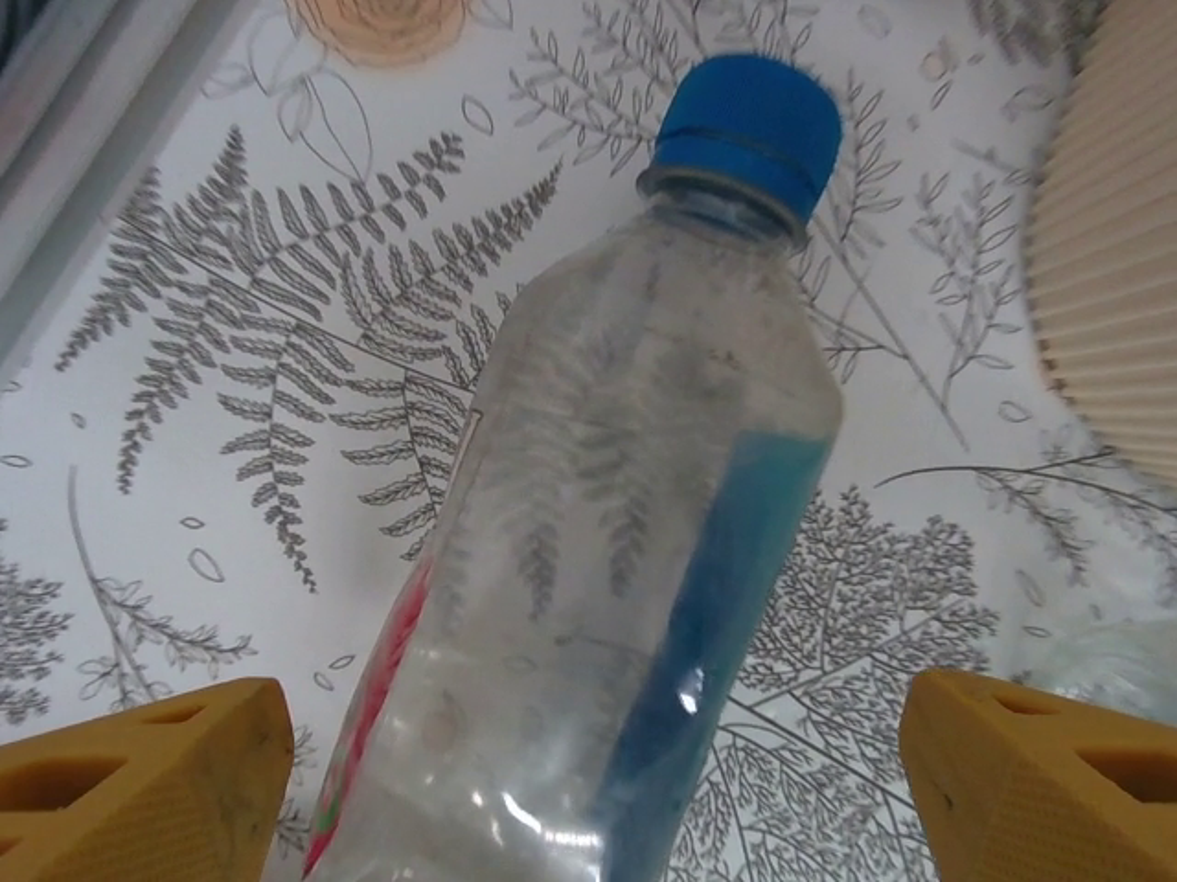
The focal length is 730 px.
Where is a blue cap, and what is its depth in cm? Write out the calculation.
Position in the image: (749, 120)
Opposite edges: (668, 108), (835, 154)
Size in pixels = sqrt((835 - 668)^2 + (154 - 108)^2) = 173 px
True size ≈ 2.9 cm
Distance = focal length * true size / size in pixels = 730 * 2.9 / 173 = 12.2 cm
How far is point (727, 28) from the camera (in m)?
0.157
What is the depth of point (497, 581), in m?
0.100
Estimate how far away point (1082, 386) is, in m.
0.154
